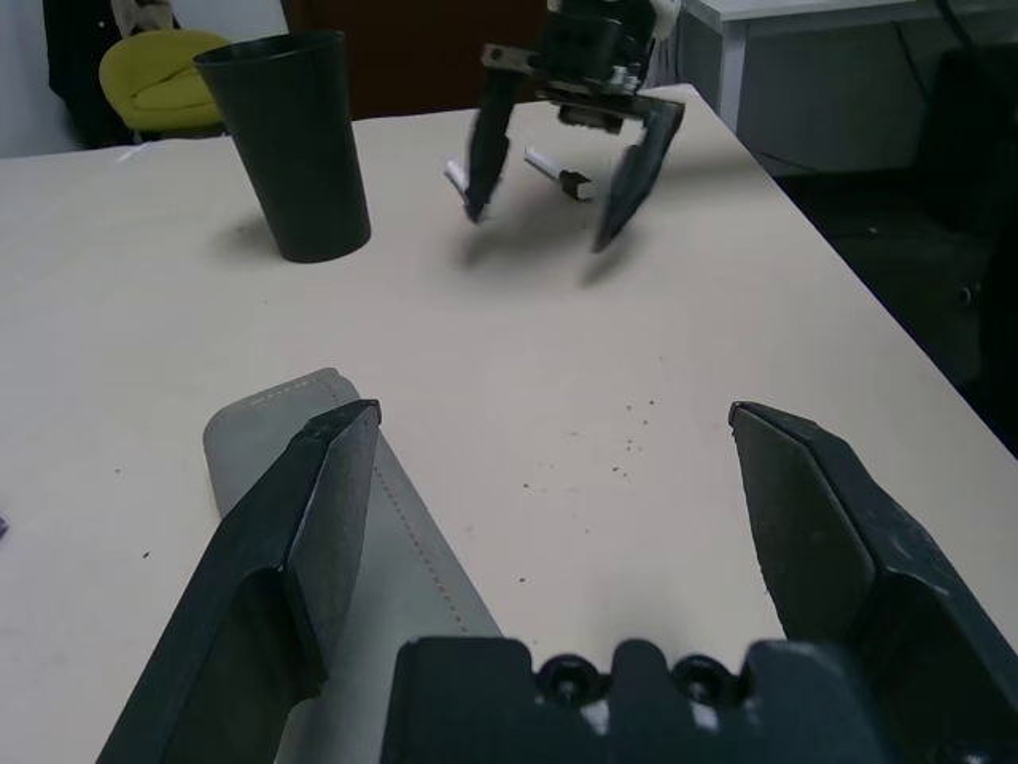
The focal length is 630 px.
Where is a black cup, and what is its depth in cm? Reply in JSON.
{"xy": [277, 88], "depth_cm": 31.9}
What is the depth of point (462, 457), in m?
0.234
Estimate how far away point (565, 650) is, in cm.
16.9
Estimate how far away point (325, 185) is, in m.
0.363
